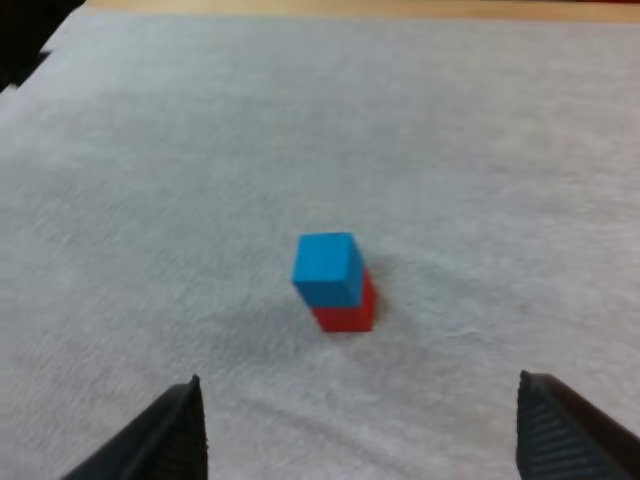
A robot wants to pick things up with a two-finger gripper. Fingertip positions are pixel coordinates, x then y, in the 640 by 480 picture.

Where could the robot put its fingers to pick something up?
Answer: [[282, 271], [387, 286]]

